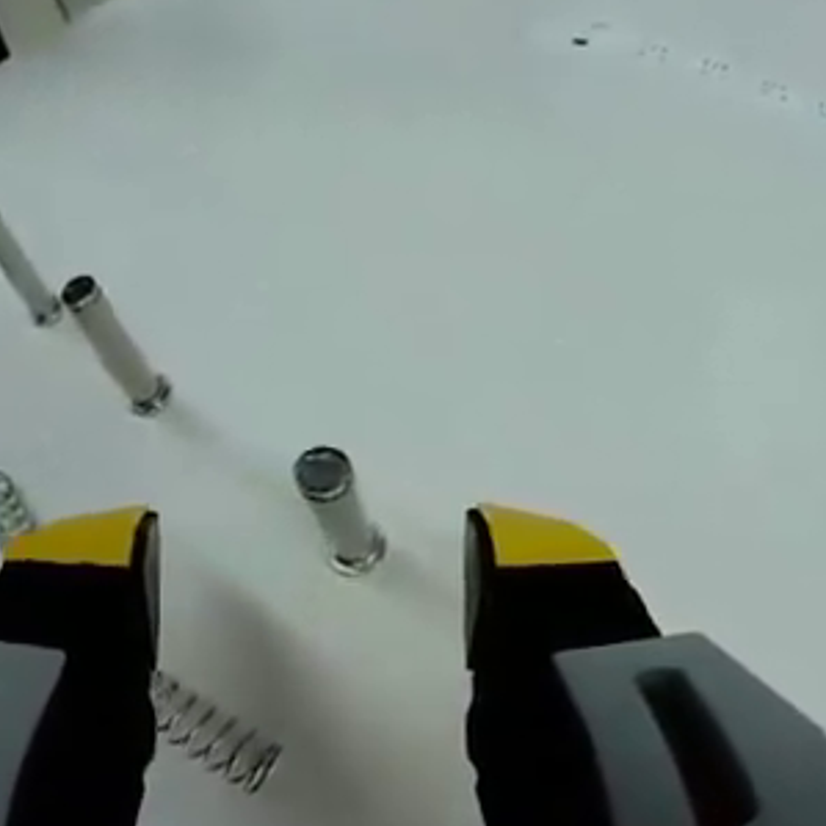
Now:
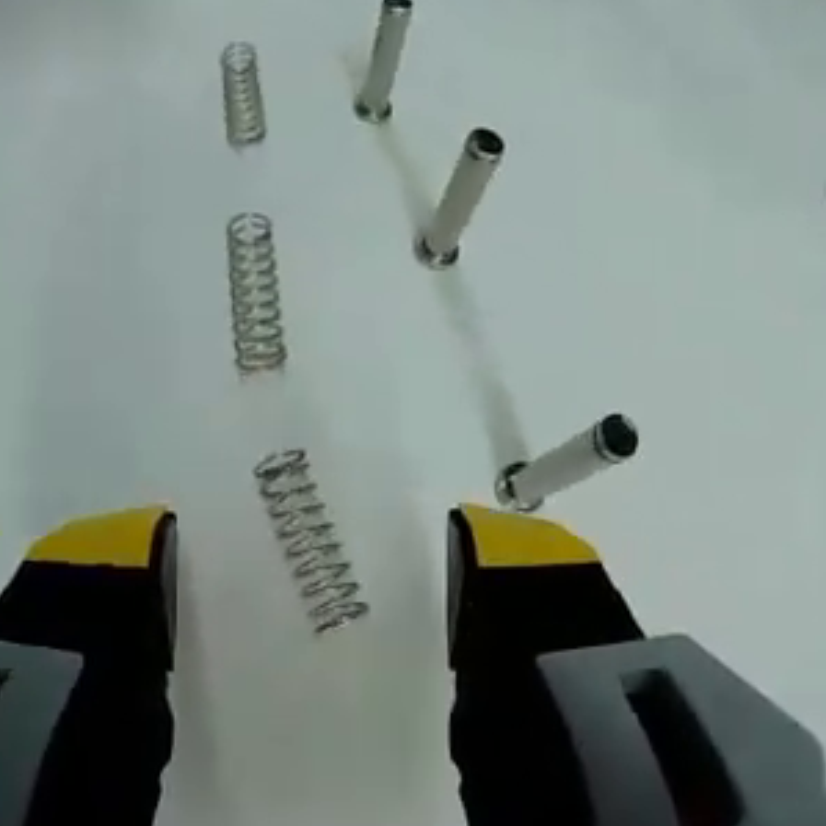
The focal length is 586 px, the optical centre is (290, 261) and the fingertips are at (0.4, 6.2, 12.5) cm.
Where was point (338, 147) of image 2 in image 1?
[35, 364]
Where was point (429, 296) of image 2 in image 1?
[164, 439]
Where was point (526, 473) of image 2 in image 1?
[328, 534]
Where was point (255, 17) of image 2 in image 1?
out of view
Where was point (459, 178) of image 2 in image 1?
[89, 334]
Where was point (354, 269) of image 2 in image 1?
[88, 459]
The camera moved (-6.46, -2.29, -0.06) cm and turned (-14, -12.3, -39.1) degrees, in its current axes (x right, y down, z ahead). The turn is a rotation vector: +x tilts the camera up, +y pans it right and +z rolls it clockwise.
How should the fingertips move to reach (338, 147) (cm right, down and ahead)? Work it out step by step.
Same point in image 1: (35, 364)
Lens distortion: too large to triangulate
Depth ~ 23.7 cm
Right of the camera = (x - centre x) * depth / focal length = (338 - 290) * 23.7 / 586 = 1.9 cm
Down from the camera = (y - centre y) * depth / focal length = (147 - 261) * 23.7 / 586 = -4.6 cm
Offset = (right, down, depth) - fingertips = (1.9, -4.6, 23.7) - (0.4, 6.2, 12.5) = (1.5, -10.8, 11.2) cm
Between the fingers? no
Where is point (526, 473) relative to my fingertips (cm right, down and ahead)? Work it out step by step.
Same point in image 1: (328, 534)
Lens distortion: too large to triangulate
Depth ~ 15.2 cm
Right of the camera ~ 6.8 cm
Down from the camera ~ 6.2 cm
Offset = (right, down, depth) - fingertips = (6.8, 6.2, 15.2) - (0.4, 6.2, 12.5) = (6.4, 0.0, 2.7) cm
Between the fingers? no
